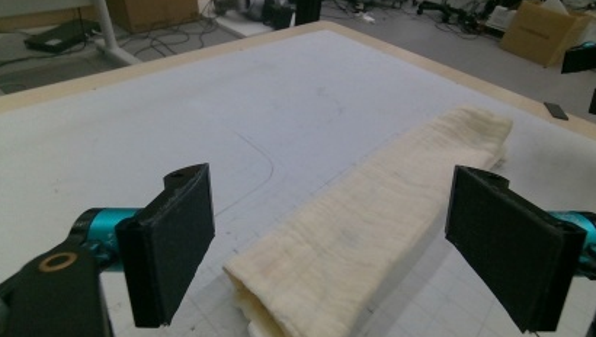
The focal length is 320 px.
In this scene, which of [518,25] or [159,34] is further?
[518,25]

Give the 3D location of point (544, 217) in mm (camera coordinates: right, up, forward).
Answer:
(53, -10, 67)

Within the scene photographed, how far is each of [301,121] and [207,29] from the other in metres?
2.30

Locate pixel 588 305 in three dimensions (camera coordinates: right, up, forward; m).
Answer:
(0.196, -0.093, 0.211)

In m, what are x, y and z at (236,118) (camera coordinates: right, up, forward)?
(-0.065, 0.053, 0.332)

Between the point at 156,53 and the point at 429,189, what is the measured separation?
6.878ft

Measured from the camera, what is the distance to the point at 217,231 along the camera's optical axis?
0.23 meters

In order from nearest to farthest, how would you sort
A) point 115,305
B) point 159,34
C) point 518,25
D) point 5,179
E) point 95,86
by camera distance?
point 115,305, point 5,179, point 95,86, point 159,34, point 518,25

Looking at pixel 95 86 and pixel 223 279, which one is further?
pixel 95 86

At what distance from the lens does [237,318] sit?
182 mm

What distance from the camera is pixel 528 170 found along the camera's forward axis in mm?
317

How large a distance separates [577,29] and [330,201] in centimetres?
321.5

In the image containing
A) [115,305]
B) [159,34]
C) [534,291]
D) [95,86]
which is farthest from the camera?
[159,34]

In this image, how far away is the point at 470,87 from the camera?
475 mm

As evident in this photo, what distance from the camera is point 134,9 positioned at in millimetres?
2043

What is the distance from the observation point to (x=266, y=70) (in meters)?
0.42

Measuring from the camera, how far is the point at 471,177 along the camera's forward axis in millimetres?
90

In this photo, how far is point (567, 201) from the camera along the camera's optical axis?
289mm

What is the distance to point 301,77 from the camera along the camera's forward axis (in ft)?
1.38

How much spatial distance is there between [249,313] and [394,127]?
10.09 inches

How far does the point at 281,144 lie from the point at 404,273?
0.524 feet

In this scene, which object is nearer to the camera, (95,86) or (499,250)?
(499,250)

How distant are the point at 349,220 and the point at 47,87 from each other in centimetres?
38.1
